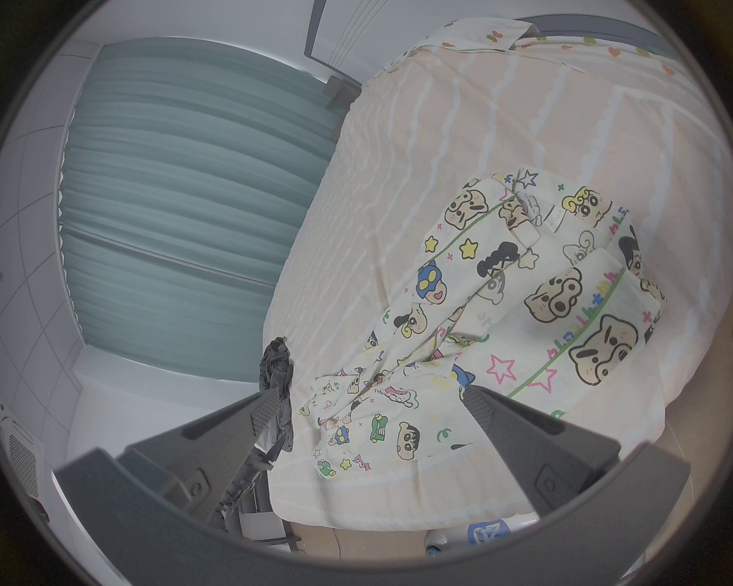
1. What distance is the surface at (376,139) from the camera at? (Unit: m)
0.410 m
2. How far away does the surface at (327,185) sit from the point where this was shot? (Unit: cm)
93.1 cm
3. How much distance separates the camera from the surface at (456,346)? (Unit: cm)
20.3 cm
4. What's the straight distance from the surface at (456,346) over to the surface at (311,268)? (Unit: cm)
66.3 cm
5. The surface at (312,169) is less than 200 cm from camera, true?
Yes
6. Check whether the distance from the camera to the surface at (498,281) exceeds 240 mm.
No
